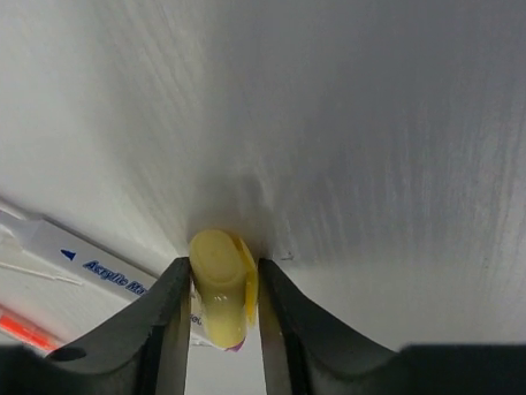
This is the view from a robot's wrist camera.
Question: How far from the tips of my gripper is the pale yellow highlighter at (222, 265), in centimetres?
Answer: 1.5 centimetres.

